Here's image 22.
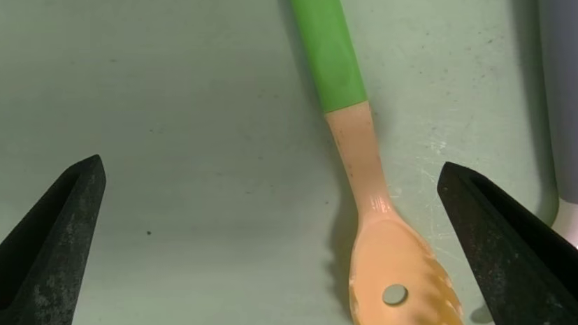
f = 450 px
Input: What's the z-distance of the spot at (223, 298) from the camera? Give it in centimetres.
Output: I'd say 17.2 centimeters.
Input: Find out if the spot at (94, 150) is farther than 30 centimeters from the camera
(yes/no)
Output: no
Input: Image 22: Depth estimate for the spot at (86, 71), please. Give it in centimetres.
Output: Looks like 15.2 centimeters.
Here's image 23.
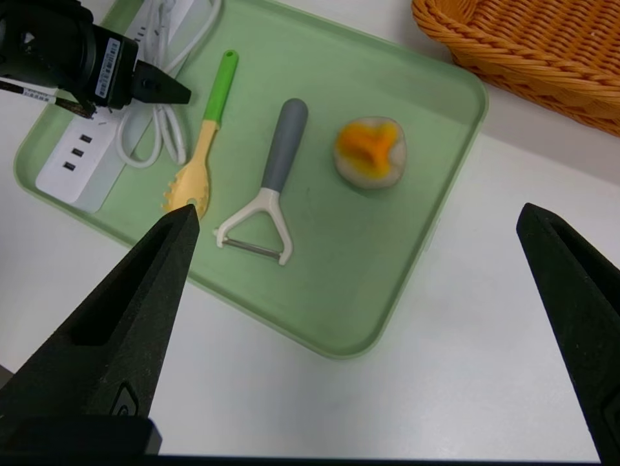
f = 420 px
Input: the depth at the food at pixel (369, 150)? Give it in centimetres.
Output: 32.0 centimeters from the camera.
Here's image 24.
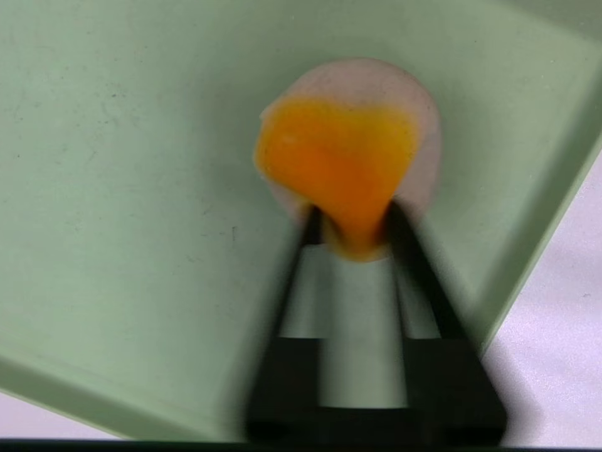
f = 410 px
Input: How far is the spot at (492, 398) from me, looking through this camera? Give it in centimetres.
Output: It's about 6.4 centimeters away.
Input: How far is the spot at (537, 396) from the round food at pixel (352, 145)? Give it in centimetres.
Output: Roughly 14.4 centimeters.
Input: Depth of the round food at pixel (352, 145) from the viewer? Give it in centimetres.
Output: The depth is 10.3 centimeters.
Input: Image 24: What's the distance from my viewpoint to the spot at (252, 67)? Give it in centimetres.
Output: Somewhere near 14.9 centimeters.
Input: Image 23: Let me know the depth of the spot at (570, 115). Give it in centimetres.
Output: 34.1 centimeters or so.
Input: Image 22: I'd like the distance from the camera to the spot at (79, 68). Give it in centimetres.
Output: Depth: 15.1 centimeters.
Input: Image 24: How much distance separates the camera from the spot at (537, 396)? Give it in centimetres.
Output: Estimated at 16.8 centimeters.
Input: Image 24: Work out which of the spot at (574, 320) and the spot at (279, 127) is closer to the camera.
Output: Pretty sure it's the spot at (279, 127).
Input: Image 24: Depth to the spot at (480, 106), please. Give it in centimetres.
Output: 13.9 centimeters or so.
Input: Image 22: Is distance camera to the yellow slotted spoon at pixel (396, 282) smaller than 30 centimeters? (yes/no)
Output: yes
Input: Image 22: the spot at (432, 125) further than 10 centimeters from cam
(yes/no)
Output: yes
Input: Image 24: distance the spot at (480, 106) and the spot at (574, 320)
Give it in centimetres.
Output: Best guess: 9.4 centimeters.
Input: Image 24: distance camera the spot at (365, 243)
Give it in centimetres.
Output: The camera is 11.5 centimeters from the spot at (365, 243).
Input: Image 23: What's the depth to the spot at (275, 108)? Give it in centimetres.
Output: I'd estimate 38.9 centimeters.
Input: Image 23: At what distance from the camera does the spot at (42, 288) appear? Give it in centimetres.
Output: Its depth is about 38.3 centimeters.
